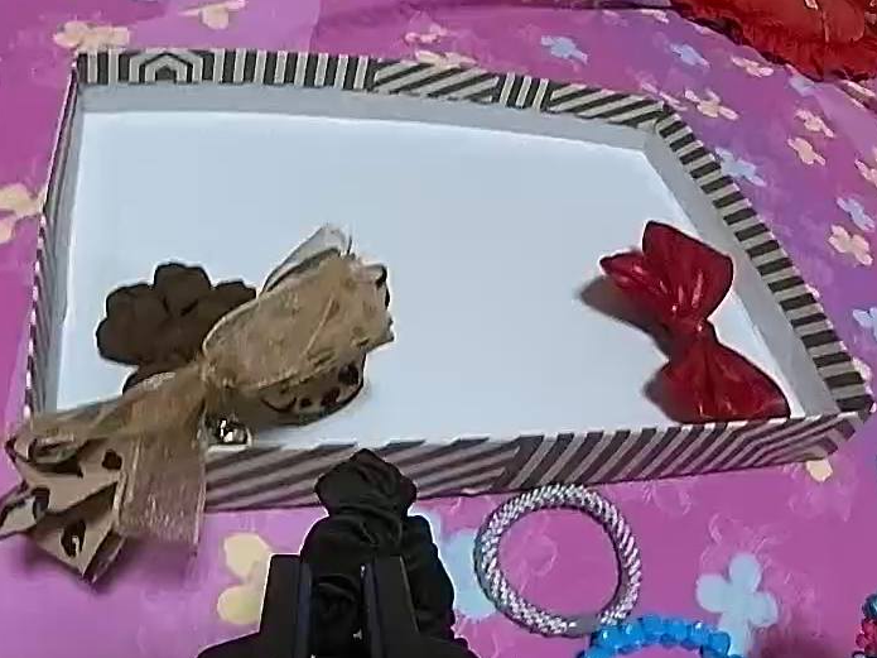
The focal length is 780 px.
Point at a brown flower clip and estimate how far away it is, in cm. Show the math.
Location: (170, 320)
Endpoints: (110, 361), (208, 273)
Size in pixels = sqrt((208 - 110)**2 + (361 - 273)**2) = 132 px
Real size ~ 4.6 cm
Distance = focal length * real size / size in pixels = 780 * 4.6 / 132 = 27.2 cm
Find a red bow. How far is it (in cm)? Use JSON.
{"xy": [688, 320], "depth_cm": 30.8}
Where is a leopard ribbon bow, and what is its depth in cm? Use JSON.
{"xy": [152, 446], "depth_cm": 19.0}
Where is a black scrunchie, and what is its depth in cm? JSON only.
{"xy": [372, 534], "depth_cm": 13.4}
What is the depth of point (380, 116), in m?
0.39
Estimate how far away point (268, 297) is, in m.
0.22
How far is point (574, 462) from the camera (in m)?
0.25
